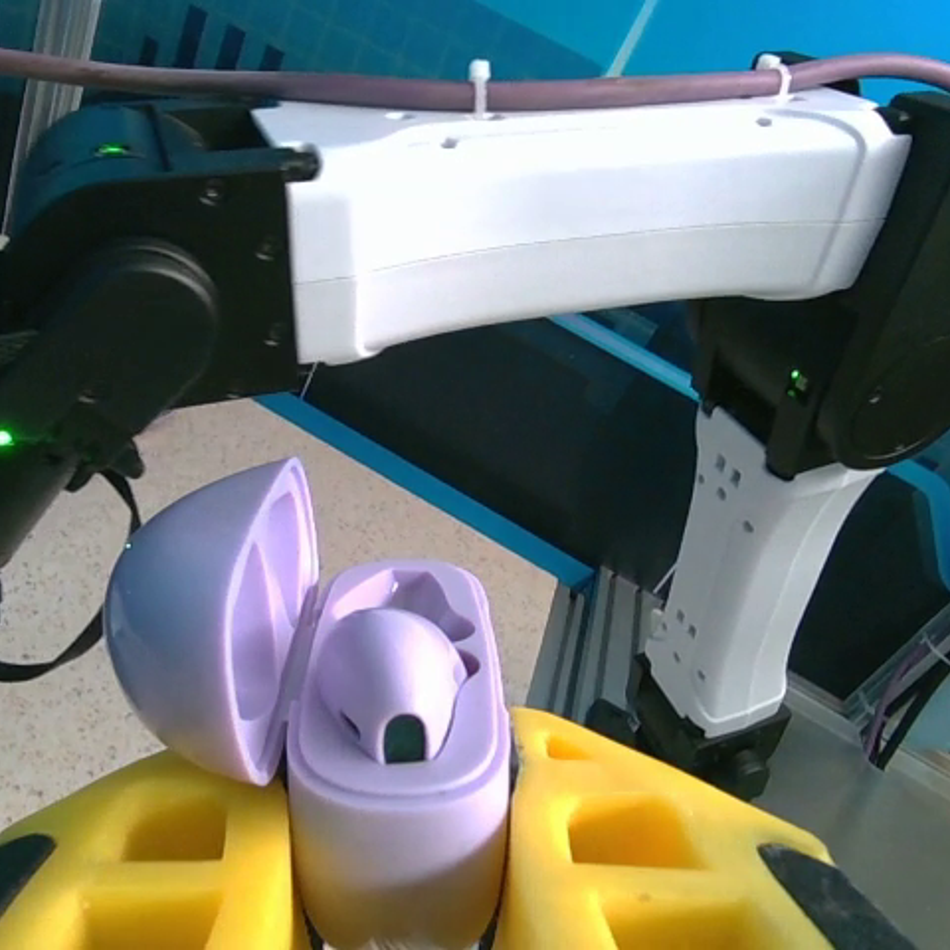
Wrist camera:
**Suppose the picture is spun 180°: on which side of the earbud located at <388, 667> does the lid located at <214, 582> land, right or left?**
right

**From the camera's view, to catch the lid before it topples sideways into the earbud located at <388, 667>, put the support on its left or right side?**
right

